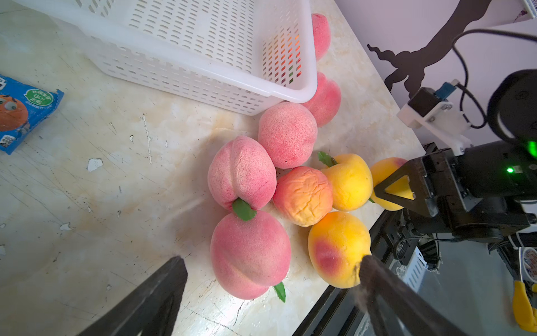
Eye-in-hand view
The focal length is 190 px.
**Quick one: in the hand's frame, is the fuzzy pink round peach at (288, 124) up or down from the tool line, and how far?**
Up: 2.5 cm.

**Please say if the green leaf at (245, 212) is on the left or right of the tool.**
Left.

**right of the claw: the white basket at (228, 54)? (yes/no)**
No.

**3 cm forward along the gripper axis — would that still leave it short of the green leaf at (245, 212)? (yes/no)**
Yes.

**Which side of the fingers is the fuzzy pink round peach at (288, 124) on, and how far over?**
Right: 2.1 cm.

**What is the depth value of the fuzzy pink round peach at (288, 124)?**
Roughly 21.9 cm.

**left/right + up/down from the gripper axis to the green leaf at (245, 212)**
Left: 2.2 cm / down: 2.4 cm.

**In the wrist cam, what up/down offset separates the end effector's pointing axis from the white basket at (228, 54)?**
Up: 9.6 cm.

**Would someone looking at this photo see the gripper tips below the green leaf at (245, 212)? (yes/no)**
Yes.

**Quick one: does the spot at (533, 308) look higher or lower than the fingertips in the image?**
Lower.

